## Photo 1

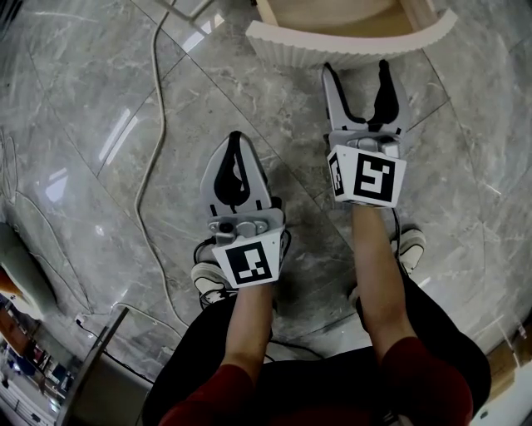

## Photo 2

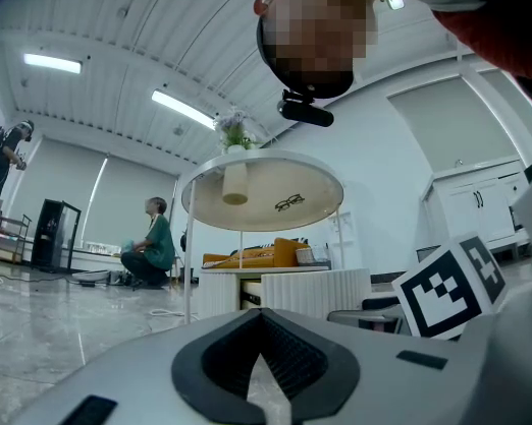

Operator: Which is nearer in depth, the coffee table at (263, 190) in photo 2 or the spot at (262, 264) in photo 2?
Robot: the coffee table at (263, 190) in photo 2
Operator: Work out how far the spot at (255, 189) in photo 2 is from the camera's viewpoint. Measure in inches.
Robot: 20.4 inches
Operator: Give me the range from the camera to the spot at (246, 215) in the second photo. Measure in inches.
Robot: 26.9 inches
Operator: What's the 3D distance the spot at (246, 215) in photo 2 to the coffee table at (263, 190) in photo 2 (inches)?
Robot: 7.8 inches
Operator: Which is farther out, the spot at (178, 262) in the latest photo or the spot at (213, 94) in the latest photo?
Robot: the spot at (178, 262) in the latest photo
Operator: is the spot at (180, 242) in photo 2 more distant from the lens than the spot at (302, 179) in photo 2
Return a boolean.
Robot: true
